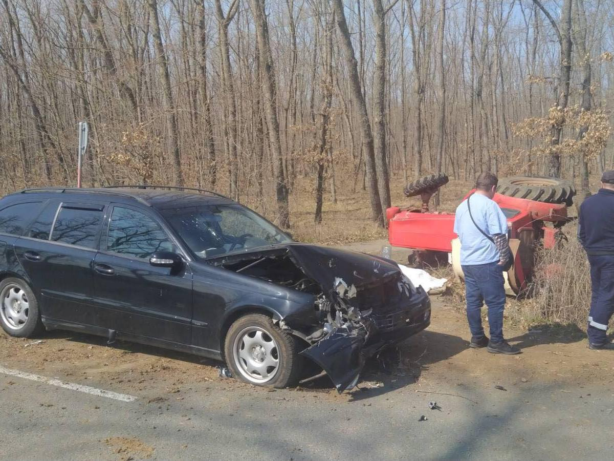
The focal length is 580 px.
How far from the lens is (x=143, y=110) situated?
14.3m

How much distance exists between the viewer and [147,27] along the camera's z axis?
2034cm

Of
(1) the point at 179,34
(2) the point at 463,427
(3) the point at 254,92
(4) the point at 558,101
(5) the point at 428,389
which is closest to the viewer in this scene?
(2) the point at 463,427

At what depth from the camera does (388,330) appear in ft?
17.4

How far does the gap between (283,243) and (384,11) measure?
13051 mm

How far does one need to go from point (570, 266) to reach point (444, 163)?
135 ft

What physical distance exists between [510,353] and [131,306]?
152 inches

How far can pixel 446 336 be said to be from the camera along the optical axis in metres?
6.76

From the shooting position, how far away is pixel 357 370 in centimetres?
479

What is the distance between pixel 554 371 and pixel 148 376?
12.7 ft

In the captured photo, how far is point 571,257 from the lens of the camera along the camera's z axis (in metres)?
7.27

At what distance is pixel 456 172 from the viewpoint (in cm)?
4547

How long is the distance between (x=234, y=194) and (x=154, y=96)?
11.6 ft

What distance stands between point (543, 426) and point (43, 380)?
4.26 metres

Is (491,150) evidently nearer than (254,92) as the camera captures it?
No

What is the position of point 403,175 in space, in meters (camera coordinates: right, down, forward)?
(6.77, -3.83, 40.41)

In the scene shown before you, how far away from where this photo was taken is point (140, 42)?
21875 mm

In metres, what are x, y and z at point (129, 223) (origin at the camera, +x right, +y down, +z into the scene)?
(-1.80, -0.07, 5.81)

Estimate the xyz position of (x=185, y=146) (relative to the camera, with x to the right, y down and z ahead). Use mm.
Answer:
(-2944, -2027, 13945)

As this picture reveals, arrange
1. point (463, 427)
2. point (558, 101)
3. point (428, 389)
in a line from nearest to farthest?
point (463, 427) → point (428, 389) → point (558, 101)

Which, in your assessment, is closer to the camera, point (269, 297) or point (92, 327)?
point (269, 297)

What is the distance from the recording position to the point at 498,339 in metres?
6.00

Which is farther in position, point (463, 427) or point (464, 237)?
point (464, 237)
